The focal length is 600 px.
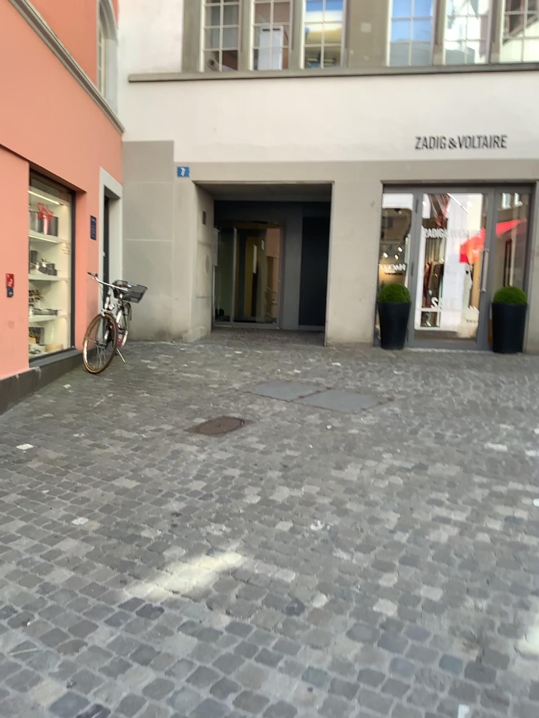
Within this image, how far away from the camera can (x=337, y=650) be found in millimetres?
2096

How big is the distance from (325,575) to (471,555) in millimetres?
701

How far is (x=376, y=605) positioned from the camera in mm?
2359

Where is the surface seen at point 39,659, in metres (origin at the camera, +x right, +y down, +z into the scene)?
(-0.79, 1.04, 2.05)

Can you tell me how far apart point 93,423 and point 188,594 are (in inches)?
102

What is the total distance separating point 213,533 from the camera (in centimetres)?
295

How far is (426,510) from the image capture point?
10.5ft

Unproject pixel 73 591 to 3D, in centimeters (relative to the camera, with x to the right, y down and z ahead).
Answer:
(-81, 96, 245)

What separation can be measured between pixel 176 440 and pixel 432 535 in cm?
208

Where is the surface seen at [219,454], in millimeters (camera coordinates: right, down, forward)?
(-353, 666, 4086)

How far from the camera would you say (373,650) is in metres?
2.10

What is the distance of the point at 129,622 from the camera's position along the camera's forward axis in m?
2.24

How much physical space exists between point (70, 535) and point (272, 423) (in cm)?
214

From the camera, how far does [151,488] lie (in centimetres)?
350

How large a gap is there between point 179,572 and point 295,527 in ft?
2.22

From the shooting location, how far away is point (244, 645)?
6.95 feet

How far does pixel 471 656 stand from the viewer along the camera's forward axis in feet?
6.80

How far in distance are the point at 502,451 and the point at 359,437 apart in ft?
3.26
